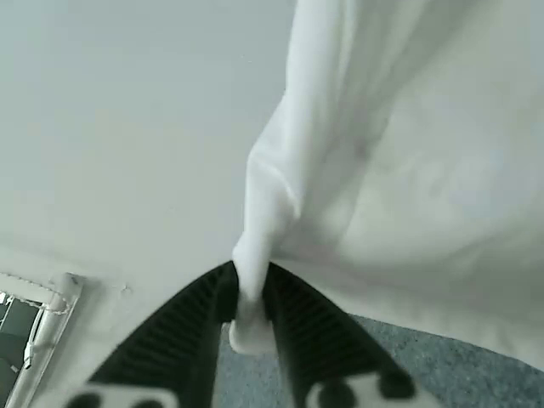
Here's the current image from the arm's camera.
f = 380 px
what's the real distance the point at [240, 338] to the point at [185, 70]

About 39.1 centimeters.

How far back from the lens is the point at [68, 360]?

About 64.4 centimeters.

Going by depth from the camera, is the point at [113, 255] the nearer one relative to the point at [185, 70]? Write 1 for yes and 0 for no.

0

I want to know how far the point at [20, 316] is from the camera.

About 56.3 centimeters.

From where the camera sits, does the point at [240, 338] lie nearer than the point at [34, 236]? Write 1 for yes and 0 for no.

1

